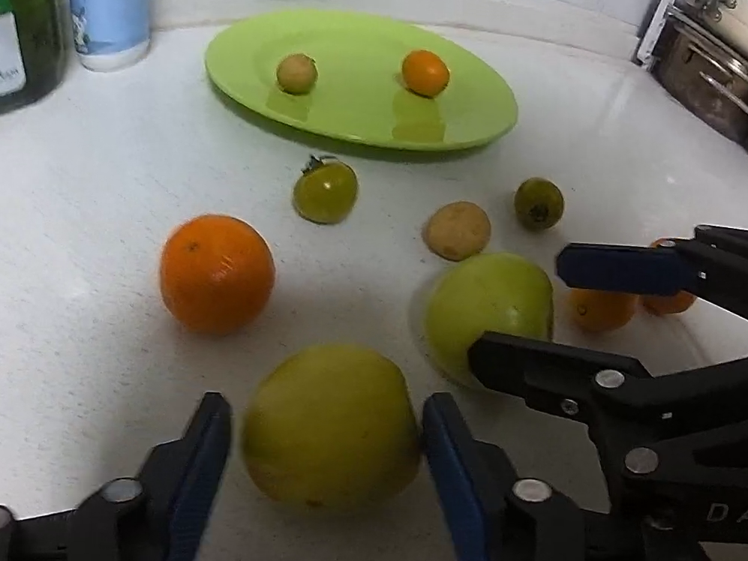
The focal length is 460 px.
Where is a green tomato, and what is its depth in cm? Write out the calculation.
Location: (325, 190)
Edge pixels: (309, 220), (343, 163)
Size in the image = sqrt((343 - 309)^2 + (220 - 163)^2) = 66 px
Physical size: about 2.9 cm
Depth = focal length * physical size / size in the image = 460 * 2.9 / 66 = 20.2 cm
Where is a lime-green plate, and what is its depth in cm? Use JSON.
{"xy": [358, 100], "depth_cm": 28.3}
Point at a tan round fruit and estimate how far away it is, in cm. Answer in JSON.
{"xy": [454, 232], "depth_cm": 19.3}
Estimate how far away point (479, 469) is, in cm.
8.2
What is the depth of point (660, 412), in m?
0.081
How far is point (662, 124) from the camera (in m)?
0.410
